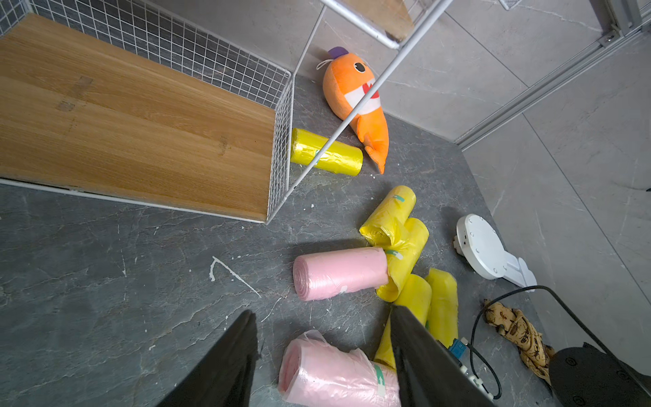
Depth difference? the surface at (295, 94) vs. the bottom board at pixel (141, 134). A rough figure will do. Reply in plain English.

The surface at (295, 94) is farther by 19 centimeters.

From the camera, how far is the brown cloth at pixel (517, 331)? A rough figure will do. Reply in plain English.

Its depth is about 45 centimeters.

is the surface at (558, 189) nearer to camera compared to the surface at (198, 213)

No

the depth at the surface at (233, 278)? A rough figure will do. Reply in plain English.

Maybe 26 centimeters.

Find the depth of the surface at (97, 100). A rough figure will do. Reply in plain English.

Depth: 25 centimeters.

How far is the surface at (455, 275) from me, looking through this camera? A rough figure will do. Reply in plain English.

Depth: 47 centimeters.

